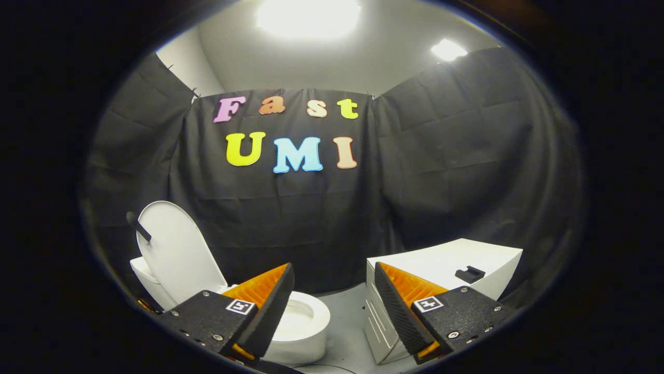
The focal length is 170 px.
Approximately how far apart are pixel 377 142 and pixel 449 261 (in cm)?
128.3

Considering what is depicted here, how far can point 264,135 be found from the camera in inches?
47.41

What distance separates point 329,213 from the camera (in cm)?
122.5

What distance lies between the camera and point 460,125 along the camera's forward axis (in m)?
0.755

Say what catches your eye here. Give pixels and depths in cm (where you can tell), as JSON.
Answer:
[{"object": "small dark block", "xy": [469, 273]}, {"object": "small white toilet", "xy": [303, 324]}, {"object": "short dark handle", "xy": [138, 227]}, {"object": "white cabinet", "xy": [446, 265], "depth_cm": 38.4}]

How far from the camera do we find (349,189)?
130.8 centimetres

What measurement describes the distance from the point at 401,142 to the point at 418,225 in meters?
0.727

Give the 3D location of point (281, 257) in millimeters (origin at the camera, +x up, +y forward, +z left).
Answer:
(-506, 1063, 382)

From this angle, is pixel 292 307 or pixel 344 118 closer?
pixel 292 307

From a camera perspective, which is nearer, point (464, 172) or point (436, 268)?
point (436, 268)

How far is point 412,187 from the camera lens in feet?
3.514

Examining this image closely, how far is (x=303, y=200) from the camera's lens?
46.55 inches

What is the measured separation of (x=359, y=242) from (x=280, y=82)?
2.468 metres

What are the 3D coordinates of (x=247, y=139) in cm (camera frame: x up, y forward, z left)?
(49.7, 115.5, 71.0)

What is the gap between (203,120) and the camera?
103.5 cm

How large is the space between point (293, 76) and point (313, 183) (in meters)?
1.918

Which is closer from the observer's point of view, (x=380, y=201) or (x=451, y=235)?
(x=451, y=235)

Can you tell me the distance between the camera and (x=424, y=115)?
1001mm
